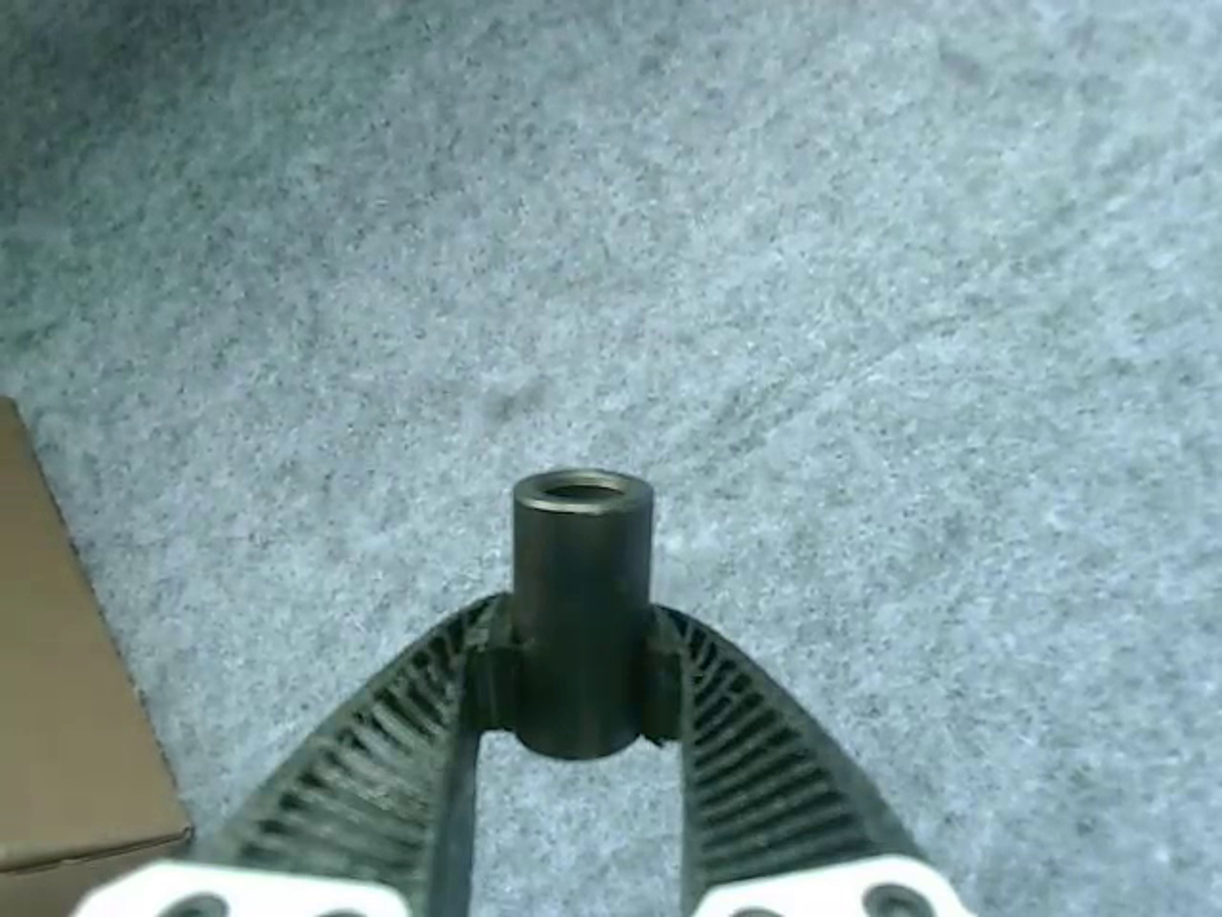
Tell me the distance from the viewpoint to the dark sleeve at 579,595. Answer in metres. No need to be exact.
About 0.11 metres.
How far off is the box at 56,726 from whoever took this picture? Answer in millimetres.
The depth is 191 millimetres.
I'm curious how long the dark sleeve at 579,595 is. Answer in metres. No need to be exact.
Around 0.04 metres, longest side.
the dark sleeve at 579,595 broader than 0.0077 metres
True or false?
true
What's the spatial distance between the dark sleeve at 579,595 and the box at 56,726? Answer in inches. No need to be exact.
About 6 inches, straight-line.
